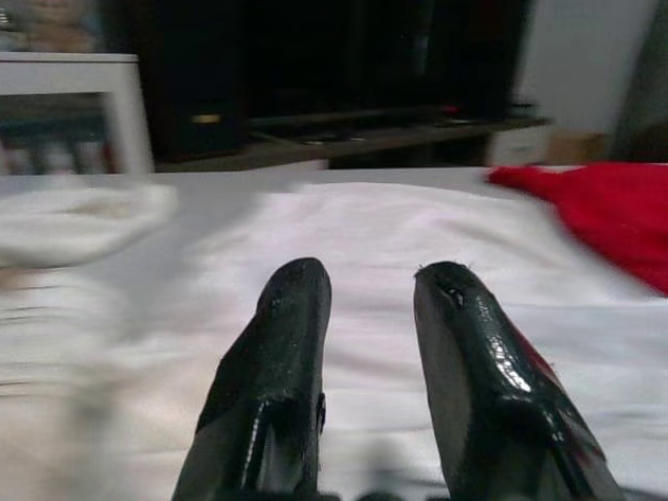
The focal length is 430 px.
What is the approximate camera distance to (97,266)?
0.405 meters

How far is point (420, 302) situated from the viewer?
0.311 ft

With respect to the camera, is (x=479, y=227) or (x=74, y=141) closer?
(x=479, y=227)

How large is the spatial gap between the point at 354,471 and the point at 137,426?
10.7 centimetres

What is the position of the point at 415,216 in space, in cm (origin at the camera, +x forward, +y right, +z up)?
(51.6, 9.9, 4.0)

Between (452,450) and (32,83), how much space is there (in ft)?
3.779

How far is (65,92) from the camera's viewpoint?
968 millimetres

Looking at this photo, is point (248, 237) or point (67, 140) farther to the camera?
point (67, 140)

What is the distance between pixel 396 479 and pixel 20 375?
17.4 centimetres

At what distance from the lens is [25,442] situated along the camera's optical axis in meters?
0.174

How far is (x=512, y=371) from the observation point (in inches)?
2.44

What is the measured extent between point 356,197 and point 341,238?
15.2cm

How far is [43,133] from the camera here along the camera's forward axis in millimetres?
1047

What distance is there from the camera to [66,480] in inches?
6.97

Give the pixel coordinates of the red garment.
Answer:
(619, 208)

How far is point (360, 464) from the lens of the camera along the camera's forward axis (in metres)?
0.187

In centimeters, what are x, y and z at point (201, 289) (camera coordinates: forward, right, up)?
(36.0, -11.0, -3.3)

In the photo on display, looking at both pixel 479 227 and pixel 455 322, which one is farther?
pixel 479 227

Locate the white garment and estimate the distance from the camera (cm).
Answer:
[364, 242], 44.6 cm
